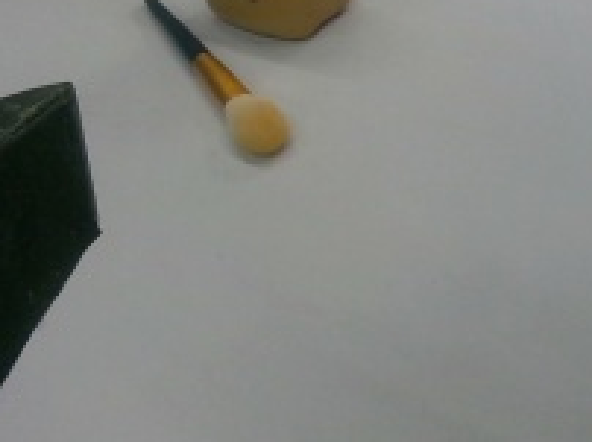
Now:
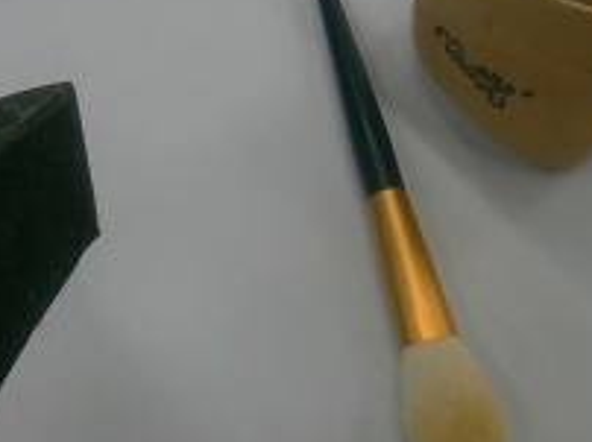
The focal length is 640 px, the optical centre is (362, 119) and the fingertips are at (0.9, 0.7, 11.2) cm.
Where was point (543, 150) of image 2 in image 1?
[290, 23]
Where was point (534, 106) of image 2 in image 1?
out of view
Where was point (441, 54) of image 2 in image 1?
out of view
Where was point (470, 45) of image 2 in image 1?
out of view
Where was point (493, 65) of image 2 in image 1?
out of view
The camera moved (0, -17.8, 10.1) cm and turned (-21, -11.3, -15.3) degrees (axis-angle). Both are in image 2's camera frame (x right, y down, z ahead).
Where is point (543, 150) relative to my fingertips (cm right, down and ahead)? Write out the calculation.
In image 1: (290, 23)
Lens distortion: small
Without the rotation = (290, 23) rotated by (21, 11.3, 15.3) degrees = (482, -242)
Shift in y = -242 − 150 = -392 px
Pixels from centre = -242 − 119 = -361 px
Depth = (focal length × move down − pixels from centre × move ahead) / shift = (640 × (-17.8) − (-361) × 10.1) / (-392) = (-11392 − (-3646.1)) / (-392) = -7745.9 / (-392) = 19.8 cm
Right of the camera = (x − centre x) × depth / focal length = (543 − 362) × 19.8 / 640 = 5.6 cm
Down from the camera = (y − centre y) × depth / focal length = (150 − 119) × 19.8 / 640 = 1.0 cm
From the fingertips = (right, down, depth) − fingertips = (5.6, 1.0, 19.8) − (0.9, 0.7, 11.2) = (4.7, 0.3, 8.6) cm
Would closing now pinch that exact spot? no
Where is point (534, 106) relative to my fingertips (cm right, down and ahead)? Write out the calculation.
In image 1: out of view, so can't triangulate
Depth by eye ≈ 18.0 cm
Right of the camera = (x − centre x) × depth / focal length = (534 − 362) × 18.0 / 640 = 4.8 cm
Down from the camera = (y − centre y) × depth / focal length = (106 − 119) × 18.0 / 640 = -0.4 cm
From the fingertips = (right, down, depth) − fingertips = (4.8, -0.4, 18.0) − (0.9, 0.7, 11.2) = (3.9, -1.1, 6.8) cm
Would closing now pinch that exact spot? no
